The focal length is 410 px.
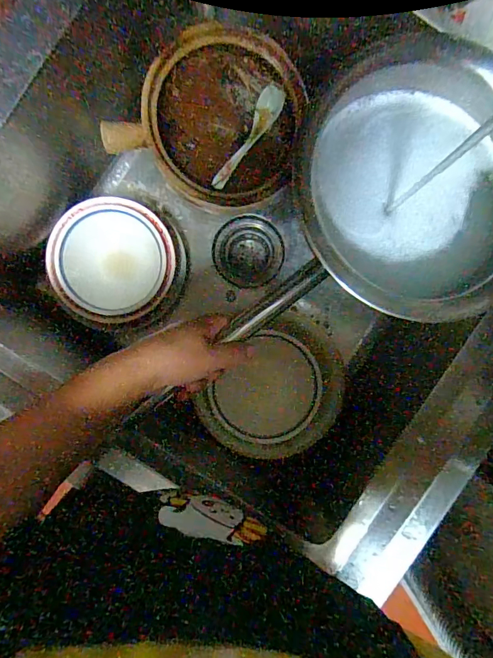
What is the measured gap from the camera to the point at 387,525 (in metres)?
0.405

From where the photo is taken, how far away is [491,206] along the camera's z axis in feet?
1.428

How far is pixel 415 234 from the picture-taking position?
44.8 cm

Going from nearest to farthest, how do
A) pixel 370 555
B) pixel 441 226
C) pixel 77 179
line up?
1. pixel 370 555
2. pixel 441 226
3. pixel 77 179

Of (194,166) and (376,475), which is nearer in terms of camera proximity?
(376,475)

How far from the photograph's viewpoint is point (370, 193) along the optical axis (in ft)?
1.461

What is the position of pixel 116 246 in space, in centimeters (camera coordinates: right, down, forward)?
(-18.9, -11.9, 59.0)

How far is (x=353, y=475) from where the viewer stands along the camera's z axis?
42.0 centimetres

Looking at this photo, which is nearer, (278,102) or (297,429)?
(297,429)

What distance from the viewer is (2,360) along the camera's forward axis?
0.409 metres

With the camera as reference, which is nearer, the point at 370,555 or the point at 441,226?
the point at 370,555

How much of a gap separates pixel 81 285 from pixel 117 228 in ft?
0.316

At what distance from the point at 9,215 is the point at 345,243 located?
15.20 inches

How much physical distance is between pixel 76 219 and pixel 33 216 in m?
0.053

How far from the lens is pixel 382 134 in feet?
1.447

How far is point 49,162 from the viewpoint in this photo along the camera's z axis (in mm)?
497

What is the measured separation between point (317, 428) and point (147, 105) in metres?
0.443

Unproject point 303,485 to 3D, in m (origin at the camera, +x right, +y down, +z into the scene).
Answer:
(0.058, 0.161, 0.416)

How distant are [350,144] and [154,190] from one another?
299 mm

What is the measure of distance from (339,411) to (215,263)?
0.312 metres

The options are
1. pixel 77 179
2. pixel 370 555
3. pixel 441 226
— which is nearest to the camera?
pixel 370 555

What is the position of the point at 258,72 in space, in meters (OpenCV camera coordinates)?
(0.016, -0.355, 0.562)

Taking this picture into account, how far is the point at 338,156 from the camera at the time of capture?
1.448 ft
